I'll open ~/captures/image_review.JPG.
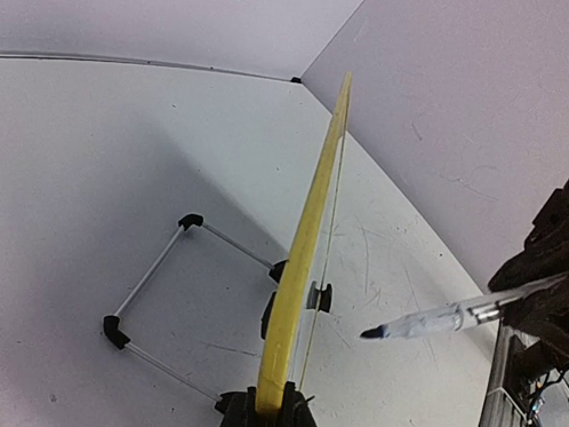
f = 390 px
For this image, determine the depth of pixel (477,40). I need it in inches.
27.7
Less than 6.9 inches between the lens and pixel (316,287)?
No.
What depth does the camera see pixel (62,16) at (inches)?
16.1
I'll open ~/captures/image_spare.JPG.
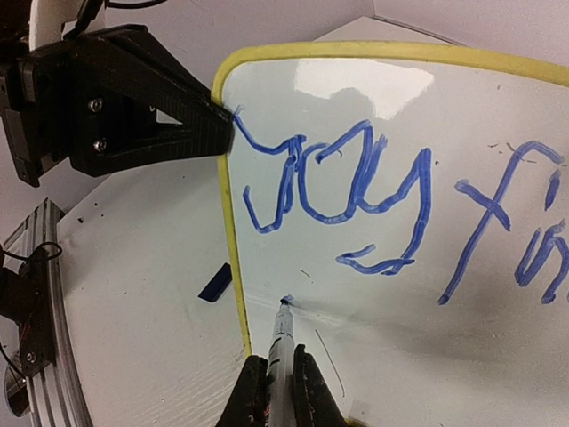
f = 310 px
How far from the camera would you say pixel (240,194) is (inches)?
5.4
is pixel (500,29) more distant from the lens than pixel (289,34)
No.
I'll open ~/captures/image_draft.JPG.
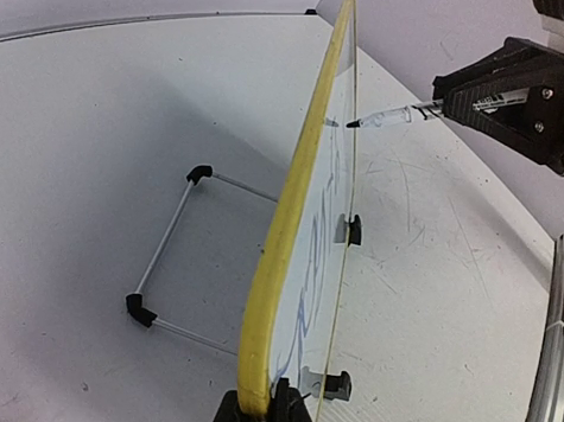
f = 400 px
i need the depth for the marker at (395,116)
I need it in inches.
8.7
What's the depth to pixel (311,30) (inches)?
30.4
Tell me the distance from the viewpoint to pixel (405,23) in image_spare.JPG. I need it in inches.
19.4
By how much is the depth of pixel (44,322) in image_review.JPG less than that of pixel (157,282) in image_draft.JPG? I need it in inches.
2.5
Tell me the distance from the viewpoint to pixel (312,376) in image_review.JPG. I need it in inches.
13.6
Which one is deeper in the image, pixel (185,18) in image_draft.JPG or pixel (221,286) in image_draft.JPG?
pixel (185,18) in image_draft.JPG
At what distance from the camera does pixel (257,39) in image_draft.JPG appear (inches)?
24.7
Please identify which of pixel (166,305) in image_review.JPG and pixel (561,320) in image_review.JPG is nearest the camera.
pixel (561,320) in image_review.JPG
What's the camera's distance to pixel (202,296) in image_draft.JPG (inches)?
11.9
